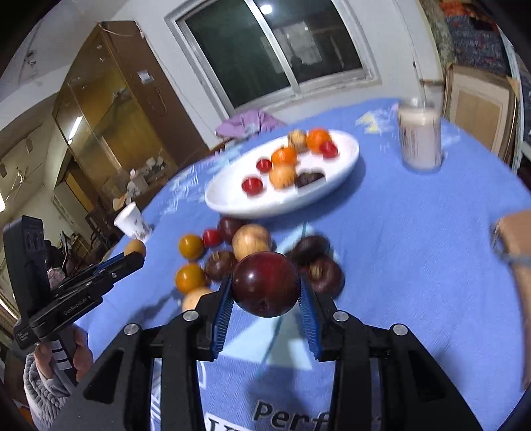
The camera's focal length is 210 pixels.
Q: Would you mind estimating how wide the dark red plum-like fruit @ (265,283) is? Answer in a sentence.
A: Side to side, the width of the dark red plum-like fruit @ (265,283) is about 3.7 centimeters.
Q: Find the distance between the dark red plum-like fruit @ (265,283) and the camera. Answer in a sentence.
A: In camera coordinates, the dark red plum-like fruit @ (265,283) has a depth of 10.0 centimeters.
